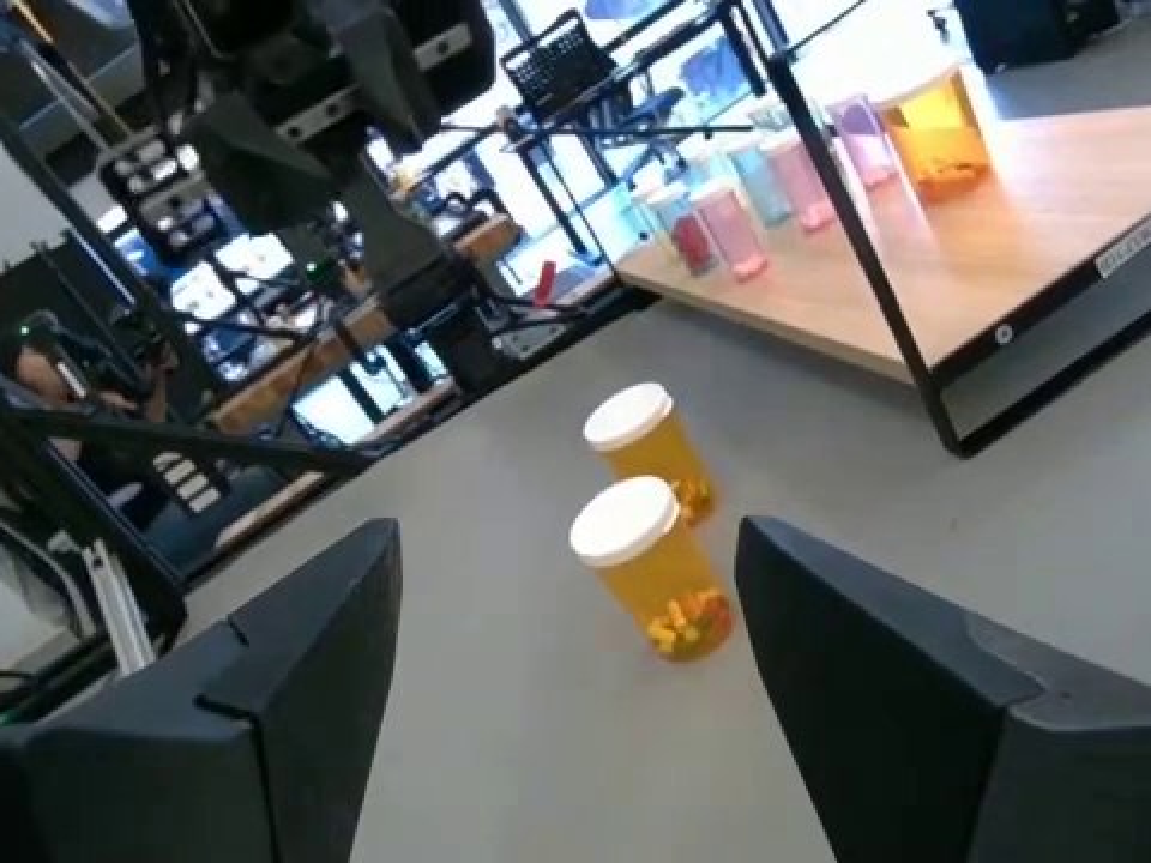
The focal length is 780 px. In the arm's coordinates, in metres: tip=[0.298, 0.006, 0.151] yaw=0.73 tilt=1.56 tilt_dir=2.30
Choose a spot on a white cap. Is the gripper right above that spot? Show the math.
White cap: pixel (627, 518)
Where the gripper would land: below the image
Gap right in the image ≈ -0.018 m
Gap up in the image ≈ 0.184 m
Image right, in the arm's axes = (cos(yaw), sin(yaw)) = (cos(0.73), sin(0.73)) = (0.745, 0.667)
Image up, in the arm's axes = (-sin(yaw), cos(yaw)) = (-0.667, 0.745)
Move = gap right × image right + gap up × image up = -0.018 × (0.745, 0.667) + 0.184 × (-0.667, 0.745) = (-0.136, 0.125) m
New position = tip + move = (0.298, 0.006) + (-0.136, 0.125) = (0.162, 0.131) m
Distance to move = √((-0.136)² + 0.125²) = 0.185 m
Lined up (within 0.02 m)? 0.185 ≥ 0.02, so no
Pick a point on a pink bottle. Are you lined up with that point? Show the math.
Pink bottle: pixel (718, 202)
Where the gripper would land: below the image
Gap right in the image ≈ 0.111 m
Gap up in the image ≈ 0.427 m
Image right, in the arm's axes = (cos(yaw), sin(yaw)) = (cos(0.73), sin(0.73)) = (0.745, 0.667)
Image up, in the arm's axes = (-sin(yaw), cos(yaw)) = (-0.667, 0.745)
Move = gap right × image right + gap up × image up = 0.111 × (0.745, 0.667) + 0.427 × (-0.667, 0.745) = (-0.202, 0.392) m
New position = tip + move = (0.298, 0.006) + (-0.202, 0.392) = (0.096, 0.398) m
Distance to move = √((-0.202)² + 0.392²) = 0.441 m
Lined up (within 0.02 m)? 0.441 ≥ 0.02, so no
